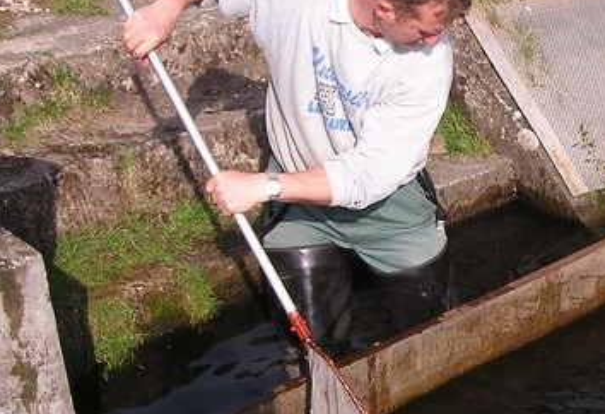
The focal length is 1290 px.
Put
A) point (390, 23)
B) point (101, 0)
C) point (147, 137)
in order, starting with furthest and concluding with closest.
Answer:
1. point (101, 0)
2. point (147, 137)
3. point (390, 23)

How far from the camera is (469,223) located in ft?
25.0

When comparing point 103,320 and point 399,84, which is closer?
point 399,84

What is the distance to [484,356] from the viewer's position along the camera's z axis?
19.7 feet

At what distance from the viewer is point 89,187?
22.3 ft

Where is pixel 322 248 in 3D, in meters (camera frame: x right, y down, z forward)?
(0.08, 0.18, 5.46)

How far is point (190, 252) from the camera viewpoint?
6.73 metres

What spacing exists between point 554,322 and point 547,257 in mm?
987

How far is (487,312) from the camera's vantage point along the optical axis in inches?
232

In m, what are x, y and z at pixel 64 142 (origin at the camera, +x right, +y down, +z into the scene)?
(-1.29, -0.34, 7.10)

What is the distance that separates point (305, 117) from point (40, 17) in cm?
368

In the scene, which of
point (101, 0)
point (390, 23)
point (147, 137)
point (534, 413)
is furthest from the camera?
point (101, 0)

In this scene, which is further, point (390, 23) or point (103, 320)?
point (103, 320)

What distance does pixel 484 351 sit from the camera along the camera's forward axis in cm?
598

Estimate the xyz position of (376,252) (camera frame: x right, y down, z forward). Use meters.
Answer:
(0.31, 0.19, 5.43)

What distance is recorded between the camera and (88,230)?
6.80 meters

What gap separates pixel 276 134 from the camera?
536 centimetres

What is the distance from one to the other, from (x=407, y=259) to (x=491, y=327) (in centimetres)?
76

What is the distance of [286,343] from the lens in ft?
20.8

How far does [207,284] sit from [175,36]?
1.92 meters

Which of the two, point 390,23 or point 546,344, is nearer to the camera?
point 390,23

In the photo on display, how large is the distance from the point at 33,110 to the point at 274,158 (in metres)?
2.34

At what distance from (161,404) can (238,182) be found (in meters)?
1.77
